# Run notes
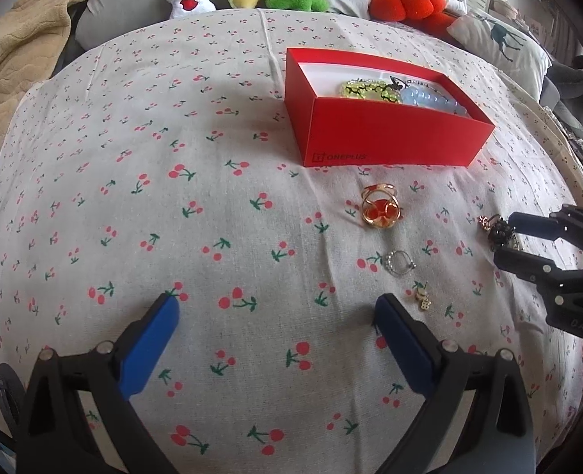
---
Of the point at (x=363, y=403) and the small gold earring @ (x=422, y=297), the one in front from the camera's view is the point at (x=363, y=403).
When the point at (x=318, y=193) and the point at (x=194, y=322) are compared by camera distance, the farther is the point at (x=318, y=193).
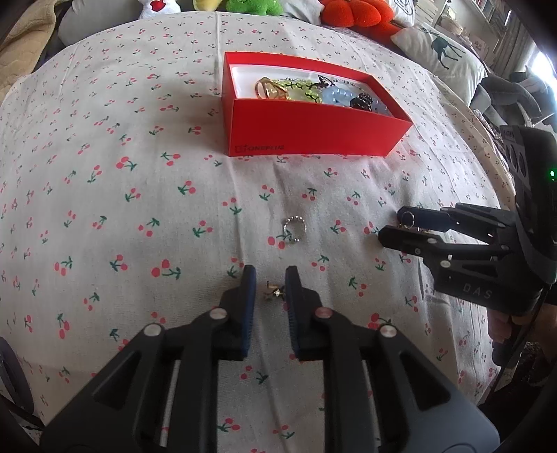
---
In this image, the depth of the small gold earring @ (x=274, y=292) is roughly 0.121 m.
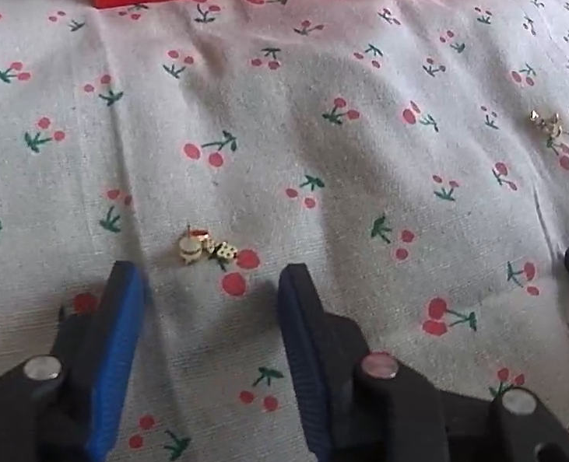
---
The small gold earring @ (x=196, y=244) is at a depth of 0.128 m.
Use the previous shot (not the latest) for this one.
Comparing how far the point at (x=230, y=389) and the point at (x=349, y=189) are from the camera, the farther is the point at (x=349, y=189).
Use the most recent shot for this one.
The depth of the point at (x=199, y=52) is 0.162 m.
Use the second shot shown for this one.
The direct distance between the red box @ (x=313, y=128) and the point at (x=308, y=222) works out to 0.075 m.
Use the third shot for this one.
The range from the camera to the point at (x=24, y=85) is 0.132 m.
